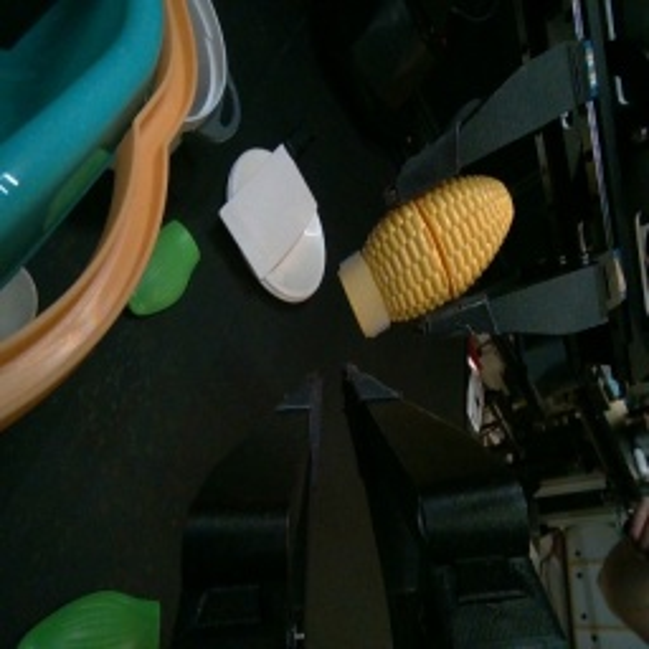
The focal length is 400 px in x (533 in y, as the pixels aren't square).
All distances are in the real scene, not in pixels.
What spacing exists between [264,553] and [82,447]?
0.517 feet

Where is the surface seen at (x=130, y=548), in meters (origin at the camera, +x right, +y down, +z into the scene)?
(-0.094, 0.081, 0.192)

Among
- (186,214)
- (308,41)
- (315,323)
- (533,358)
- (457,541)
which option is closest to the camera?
(457,541)

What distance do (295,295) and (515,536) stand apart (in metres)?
0.249

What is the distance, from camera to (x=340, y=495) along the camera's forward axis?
0.312m

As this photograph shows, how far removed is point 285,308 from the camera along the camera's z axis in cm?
31.4

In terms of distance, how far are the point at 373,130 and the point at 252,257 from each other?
0.297 m

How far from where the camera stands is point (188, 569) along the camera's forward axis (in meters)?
0.069

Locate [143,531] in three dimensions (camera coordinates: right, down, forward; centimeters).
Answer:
(-9.1, 7.7, 19.8)

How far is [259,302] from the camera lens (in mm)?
294

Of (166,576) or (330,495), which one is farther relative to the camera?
(330,495)

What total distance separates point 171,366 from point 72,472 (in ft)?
0.214

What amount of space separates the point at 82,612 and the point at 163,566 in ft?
0.137

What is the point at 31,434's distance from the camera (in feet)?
0.567

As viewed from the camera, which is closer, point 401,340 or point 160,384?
point 160,384

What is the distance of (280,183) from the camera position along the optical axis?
326 mm

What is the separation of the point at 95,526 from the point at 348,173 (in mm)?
347

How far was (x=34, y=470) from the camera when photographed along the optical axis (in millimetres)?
171

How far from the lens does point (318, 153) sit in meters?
0.401

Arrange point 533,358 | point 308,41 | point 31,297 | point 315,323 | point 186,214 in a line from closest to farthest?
point 31,297
point 186,214
point 315,323
point 308,41
point 533,358

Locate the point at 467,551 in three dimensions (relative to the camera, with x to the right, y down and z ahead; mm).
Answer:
(26, 30, 71)

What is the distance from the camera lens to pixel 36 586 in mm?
162

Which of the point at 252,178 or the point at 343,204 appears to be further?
the point at 343,204
